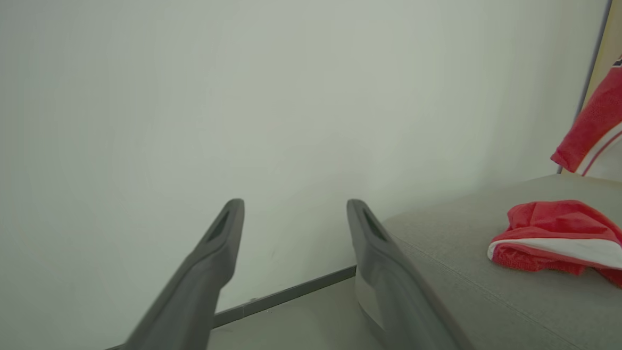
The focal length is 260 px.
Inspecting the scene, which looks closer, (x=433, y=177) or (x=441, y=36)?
(x=441, y=36)

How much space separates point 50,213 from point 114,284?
8.28 inches

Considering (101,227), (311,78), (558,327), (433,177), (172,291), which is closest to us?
(172,291)

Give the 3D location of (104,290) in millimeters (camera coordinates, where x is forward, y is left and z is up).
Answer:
(556, 481, -269)

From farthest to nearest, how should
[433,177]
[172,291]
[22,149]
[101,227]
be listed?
[433,177] > [101,227] > [22,149] > [172,291]

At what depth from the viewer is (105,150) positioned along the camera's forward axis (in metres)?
0.502

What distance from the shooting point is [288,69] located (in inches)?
25.38

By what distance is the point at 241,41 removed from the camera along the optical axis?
579 millimetres

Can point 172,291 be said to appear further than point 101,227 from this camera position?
No

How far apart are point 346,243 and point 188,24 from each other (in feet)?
2.515

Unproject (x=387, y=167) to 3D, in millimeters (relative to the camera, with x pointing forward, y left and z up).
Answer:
(899, -261, 26)

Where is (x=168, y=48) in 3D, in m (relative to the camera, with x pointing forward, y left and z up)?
(0.517, 0.286, 0.257)

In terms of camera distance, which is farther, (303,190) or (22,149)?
(303,190)

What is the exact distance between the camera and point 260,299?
78.9 centimetres

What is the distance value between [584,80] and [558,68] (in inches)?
15.40

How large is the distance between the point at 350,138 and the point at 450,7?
51.7 centimetres

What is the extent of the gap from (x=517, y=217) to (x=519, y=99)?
0.960 metres

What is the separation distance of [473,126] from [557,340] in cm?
89.4

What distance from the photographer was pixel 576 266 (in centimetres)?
38.8

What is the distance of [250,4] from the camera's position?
56.8 centimetres

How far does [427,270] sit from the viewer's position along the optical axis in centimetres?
51.0

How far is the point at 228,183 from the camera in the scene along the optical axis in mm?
646

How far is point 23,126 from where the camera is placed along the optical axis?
43.1cm
